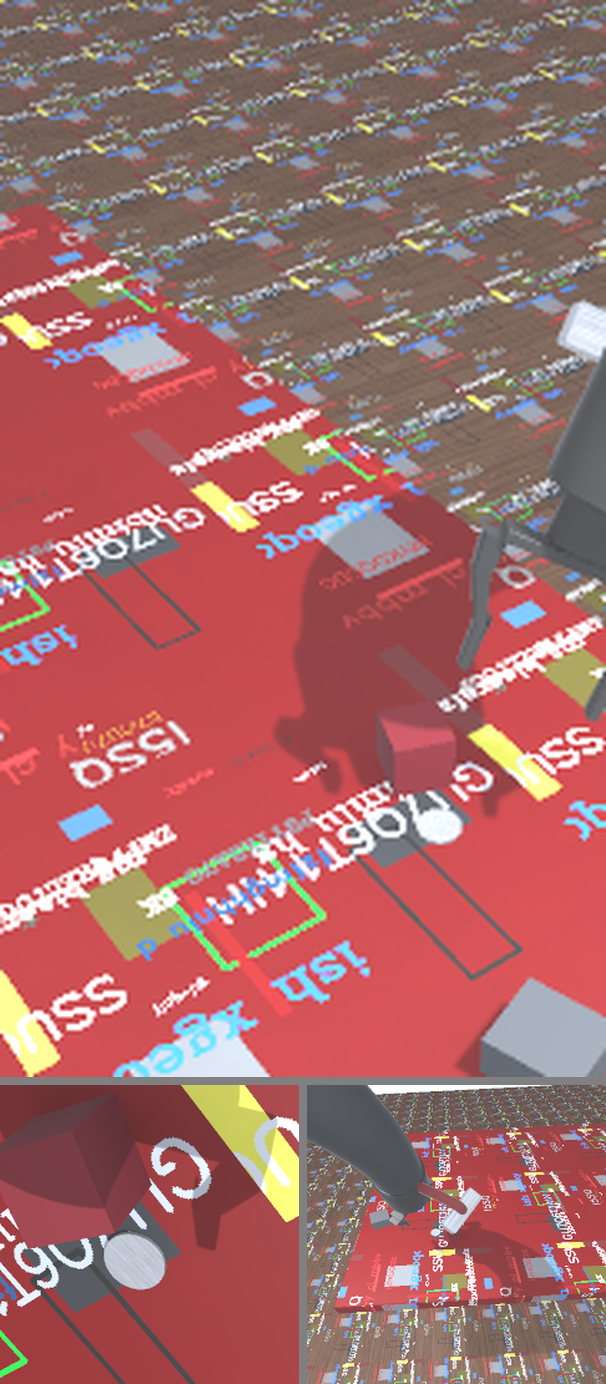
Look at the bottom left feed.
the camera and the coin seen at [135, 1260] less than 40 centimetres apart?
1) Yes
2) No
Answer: 1)
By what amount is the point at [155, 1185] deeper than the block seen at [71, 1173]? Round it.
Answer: 3 centimetres
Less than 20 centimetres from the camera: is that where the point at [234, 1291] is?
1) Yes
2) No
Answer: 2)
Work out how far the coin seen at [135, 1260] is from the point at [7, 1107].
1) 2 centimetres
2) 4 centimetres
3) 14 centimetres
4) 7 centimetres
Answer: 4)
